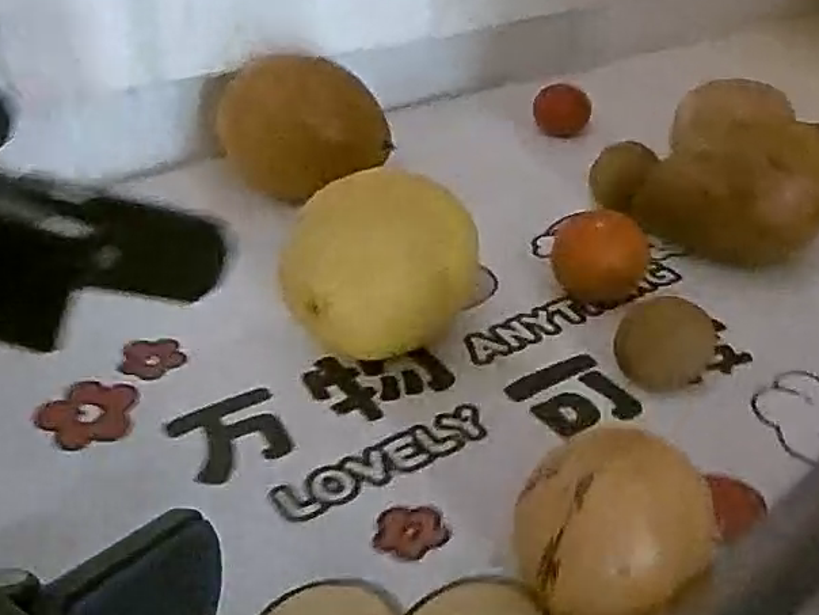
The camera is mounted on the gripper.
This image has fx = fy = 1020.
Input: If this photo were printed on thin paper and held up to a light, would the lemon look to the left or right of the small orange at pixel [601, 253] when seen from the back?
Output: Right
Input: To make 'the apple is ___ the camera than the small orange at pixel [601, 253]' false, which would you put in the blank, closer to or farther from?
Output: Farther from
Input: Which direction should the apple be nudged, left or right, to bring it sideways toward the lemon in the picture?
Output: Left
Input: With only the camera's flash lighting them and equally reflective surfaces, which should I tell someone will look dimmer, the apple or the small orange at pixel [601, 253]?
Output: The small orange
